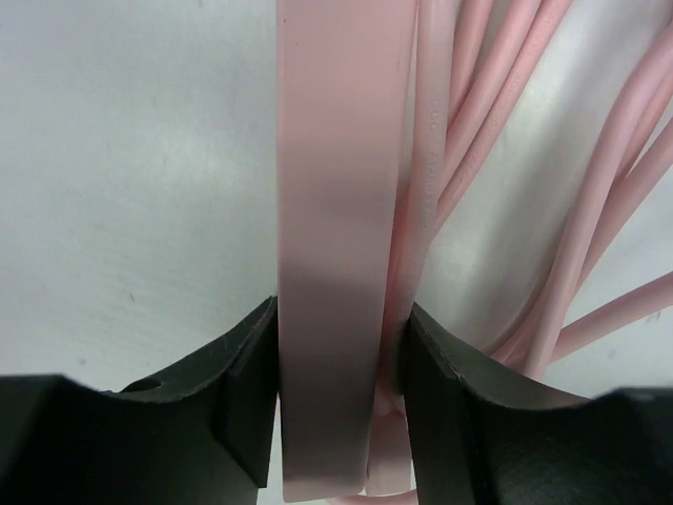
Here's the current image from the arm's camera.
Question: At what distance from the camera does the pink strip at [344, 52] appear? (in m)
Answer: 0.084 m.

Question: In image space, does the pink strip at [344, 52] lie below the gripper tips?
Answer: No.

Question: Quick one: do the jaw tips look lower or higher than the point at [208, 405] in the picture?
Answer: Higher.

